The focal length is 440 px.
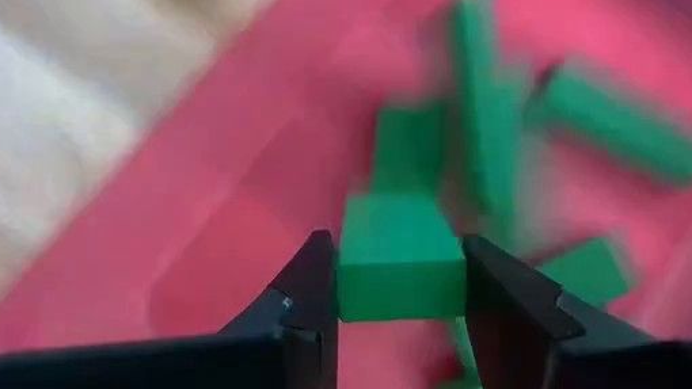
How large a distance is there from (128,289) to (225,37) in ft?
0.328

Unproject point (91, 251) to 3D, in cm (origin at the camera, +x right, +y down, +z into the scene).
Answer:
(-9.0, 2.0, 16.3)

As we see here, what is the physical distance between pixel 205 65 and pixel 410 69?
0.080 metres

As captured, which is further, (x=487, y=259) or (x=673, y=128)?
(x=673, y=128)

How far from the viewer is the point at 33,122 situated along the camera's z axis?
0.164 m

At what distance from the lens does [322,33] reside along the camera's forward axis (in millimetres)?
175

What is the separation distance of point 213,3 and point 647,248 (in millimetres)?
203

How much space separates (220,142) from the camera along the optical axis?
0.169m

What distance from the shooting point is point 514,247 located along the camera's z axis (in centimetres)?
16.9

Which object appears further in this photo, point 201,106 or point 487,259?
point 201,106

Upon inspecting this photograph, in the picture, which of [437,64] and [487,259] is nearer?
[487,259]

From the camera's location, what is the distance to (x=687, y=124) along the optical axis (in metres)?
0.183

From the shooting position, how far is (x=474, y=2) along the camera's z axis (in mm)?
178

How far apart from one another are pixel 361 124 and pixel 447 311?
0.099 metres

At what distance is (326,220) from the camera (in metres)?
0.170

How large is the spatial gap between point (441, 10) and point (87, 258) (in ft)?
0.544

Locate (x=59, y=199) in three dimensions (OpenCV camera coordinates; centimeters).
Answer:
(-10.2, 0.2, 16.4)

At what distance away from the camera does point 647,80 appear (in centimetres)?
18.2

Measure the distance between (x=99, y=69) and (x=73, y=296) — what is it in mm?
82

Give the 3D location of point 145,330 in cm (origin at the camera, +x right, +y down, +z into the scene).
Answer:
(-7.1, 4.8, 16.3)

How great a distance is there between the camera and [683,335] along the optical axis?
176mm
